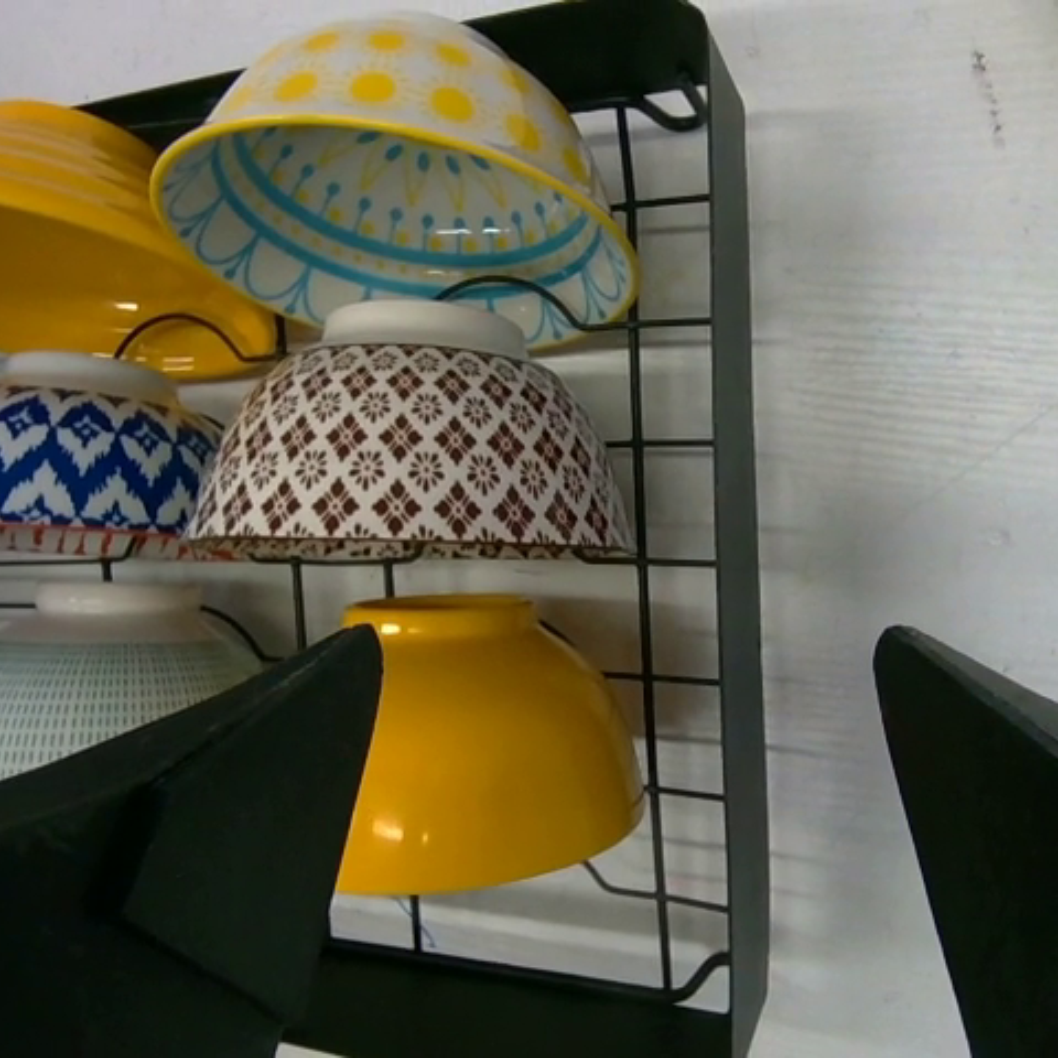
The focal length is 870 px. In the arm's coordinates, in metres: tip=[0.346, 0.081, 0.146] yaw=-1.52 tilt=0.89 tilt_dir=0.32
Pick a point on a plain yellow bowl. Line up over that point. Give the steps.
Plain yellow bowl: pixel (501, 776)
Spot straight below the gripper: (720, 605)
Gap right in the image ≈ -0.041 m
Gap up in the image ≈ -0.037 m
Image right, in the arm's axes = (cos(yaw), sin(yaw)) = (cos(-1.52), sin(-1.52)) = (0.051, -0.999)
Image up, in the arm's axes = (-sin(yaw), cos(yaw)) = (0.999, 0.051)
Move = gap right · image right + gap up · image up = -0.041 · (0.051, -0.999) + (-0.037) · (0.999, 0.051) = (-0.039, 0.039) m
New position = tip + move = (0.346, 0.081) + (-0.039, 0.039) = (0.307, 0.120) m
Length of the move = √((-0.039)² + 0.039²) = 0.055 m
Already lined up (within 0.02 m)? 0.055 ≥ 0.02, so no
